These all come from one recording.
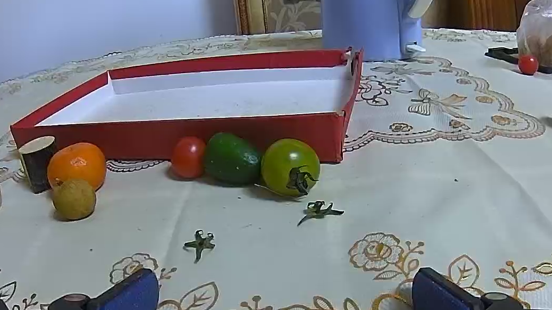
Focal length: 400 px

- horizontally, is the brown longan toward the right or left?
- left
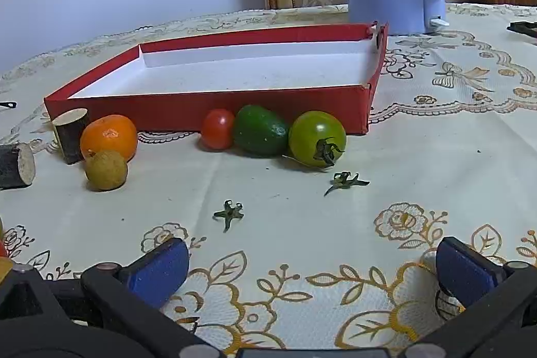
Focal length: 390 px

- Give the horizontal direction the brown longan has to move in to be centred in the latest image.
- right
